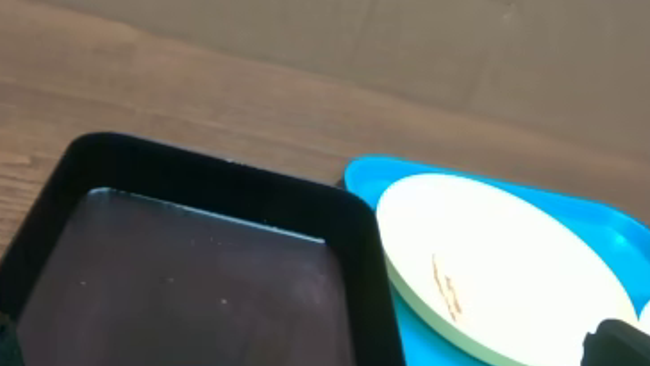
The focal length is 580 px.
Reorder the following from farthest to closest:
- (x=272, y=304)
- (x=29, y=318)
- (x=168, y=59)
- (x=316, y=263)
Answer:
(x=168, y=59), (x=316, y=263), (x=272, y=304), (x=29, y=318)

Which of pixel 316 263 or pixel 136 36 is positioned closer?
pixel 316 263

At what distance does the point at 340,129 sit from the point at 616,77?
0.365 metres

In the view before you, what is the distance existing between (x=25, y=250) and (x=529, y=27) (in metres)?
0.553

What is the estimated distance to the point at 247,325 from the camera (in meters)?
0.313

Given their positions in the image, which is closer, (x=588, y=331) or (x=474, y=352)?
(x=474, y=352)

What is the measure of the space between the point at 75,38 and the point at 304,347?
1.197ft

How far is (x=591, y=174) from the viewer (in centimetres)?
64.8

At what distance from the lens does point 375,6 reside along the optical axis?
0.598 meters

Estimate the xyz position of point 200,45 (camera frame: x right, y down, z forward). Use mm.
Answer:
(-128, -142, 586)

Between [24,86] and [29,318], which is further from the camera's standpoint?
[24,86]

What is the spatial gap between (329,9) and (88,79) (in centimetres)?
25.6

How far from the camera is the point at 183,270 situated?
328mm

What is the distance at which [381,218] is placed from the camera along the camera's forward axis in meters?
0.403

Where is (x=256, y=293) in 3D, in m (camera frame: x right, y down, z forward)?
(-0.039, 0.062, 0.334)

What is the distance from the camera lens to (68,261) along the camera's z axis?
0.999ft

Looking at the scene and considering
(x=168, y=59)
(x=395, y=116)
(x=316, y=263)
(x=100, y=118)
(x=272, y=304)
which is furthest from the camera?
(x=395, y=116)

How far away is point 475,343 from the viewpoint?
34.4 cm

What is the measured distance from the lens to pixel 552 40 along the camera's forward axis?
0.644 meters

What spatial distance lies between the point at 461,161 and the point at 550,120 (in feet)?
0.669

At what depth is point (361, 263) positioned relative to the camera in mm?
357

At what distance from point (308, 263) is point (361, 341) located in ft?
0.209

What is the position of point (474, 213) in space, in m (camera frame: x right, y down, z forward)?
(0.118, 0.023, 0.470)
